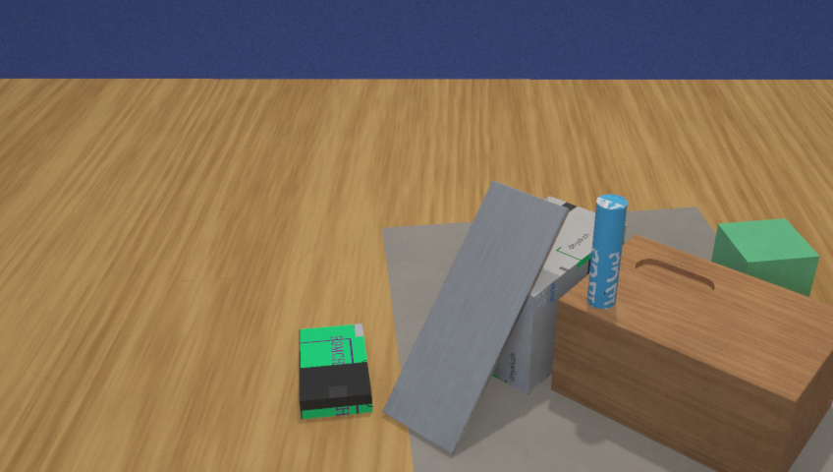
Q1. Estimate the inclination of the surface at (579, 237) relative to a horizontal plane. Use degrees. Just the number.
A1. 0

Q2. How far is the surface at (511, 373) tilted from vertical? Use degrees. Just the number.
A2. 0

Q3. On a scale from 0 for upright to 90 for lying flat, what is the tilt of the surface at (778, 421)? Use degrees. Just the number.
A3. 0

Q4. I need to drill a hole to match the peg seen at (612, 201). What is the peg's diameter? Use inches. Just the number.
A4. 0.6

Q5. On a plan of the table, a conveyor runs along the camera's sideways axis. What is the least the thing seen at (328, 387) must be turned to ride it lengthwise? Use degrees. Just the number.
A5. 83

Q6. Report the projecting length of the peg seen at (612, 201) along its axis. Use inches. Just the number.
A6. 2.5

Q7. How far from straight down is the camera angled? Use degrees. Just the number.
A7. 58

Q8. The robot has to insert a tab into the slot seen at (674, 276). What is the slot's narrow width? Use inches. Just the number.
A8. 0.8

